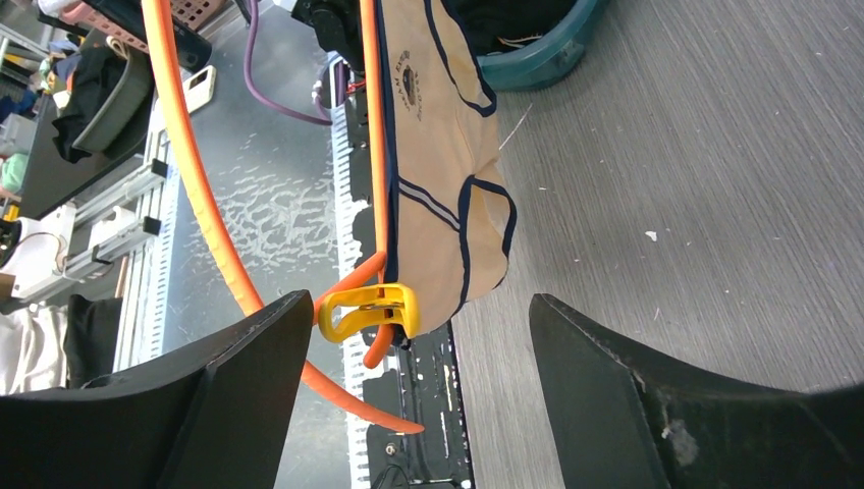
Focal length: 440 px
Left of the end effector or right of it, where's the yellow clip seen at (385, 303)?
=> left
